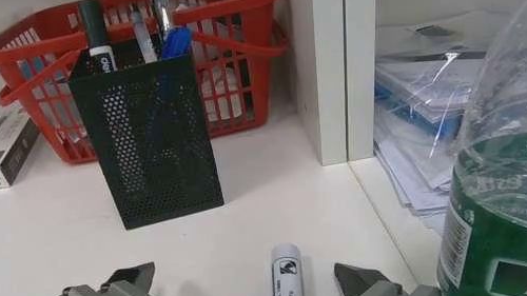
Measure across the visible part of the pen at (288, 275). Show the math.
Physical size ≈ 1.5 cm
Edges: (272, 277), (301, 275)
Size in pixels = √((301 - 272)² + (277 - 275)²) = 29 px
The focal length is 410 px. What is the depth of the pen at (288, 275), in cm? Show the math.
Distance from the camera = focal length · physical size / size in pixels = 410 · 1.5 / 29 = 21.2 cm
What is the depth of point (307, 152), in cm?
33.0
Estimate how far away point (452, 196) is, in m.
0.149
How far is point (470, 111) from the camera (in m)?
0.133
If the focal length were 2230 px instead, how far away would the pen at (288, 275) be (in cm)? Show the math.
Distance from the camera = focal length · physical size / size in pixels = 2230 · 1.5 / 29 = 115.3 cm
